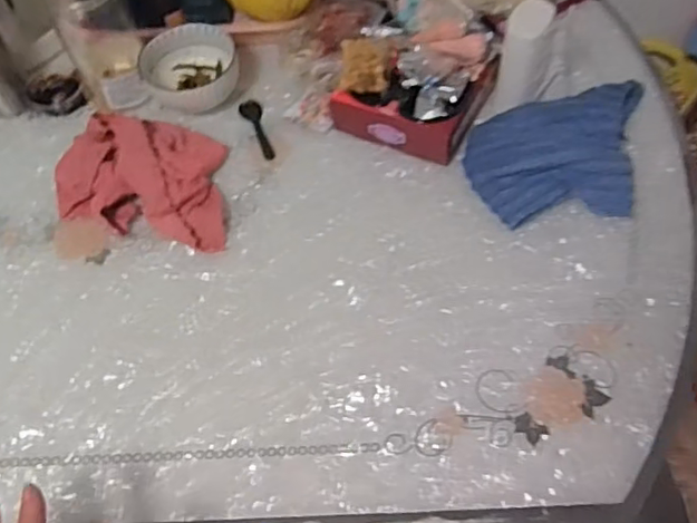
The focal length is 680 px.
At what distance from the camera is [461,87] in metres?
0.731

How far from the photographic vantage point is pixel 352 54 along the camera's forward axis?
768mm

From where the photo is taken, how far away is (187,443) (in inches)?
24.24

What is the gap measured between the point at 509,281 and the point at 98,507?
0.428 metres

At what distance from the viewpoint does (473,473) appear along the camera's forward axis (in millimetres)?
576

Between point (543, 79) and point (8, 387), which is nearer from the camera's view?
point (8, 387)

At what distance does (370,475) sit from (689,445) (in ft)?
1.819

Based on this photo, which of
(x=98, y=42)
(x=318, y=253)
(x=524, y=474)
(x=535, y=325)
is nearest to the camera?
(x=524, y=474)

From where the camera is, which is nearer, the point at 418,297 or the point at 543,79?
the point at 418,297

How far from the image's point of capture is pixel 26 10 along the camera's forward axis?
0.930 meters

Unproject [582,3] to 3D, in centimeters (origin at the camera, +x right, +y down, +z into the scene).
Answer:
(30.2, -33.1, 87.7)

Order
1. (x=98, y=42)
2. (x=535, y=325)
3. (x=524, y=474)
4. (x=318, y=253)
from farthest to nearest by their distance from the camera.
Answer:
1. (x=98, y=42)
2. (x=318, y=253)
3. (x=535, y=325)
4. (x=524, y=474)

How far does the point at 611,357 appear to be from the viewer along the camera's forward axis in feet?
2.042

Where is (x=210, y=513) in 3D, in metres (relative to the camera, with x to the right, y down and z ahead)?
(-0.117, 0.215, 0.580)

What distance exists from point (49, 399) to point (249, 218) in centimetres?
26.4

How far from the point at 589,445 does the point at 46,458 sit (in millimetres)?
481

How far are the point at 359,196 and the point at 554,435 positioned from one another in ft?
1.070

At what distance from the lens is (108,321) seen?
68.3 centimetres

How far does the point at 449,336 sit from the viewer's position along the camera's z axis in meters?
0.650

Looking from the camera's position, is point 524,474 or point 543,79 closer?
point 524,474

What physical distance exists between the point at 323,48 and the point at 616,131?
339 mm

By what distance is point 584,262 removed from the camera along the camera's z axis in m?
0.676

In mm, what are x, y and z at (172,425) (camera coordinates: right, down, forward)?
(-160, 150, 625)
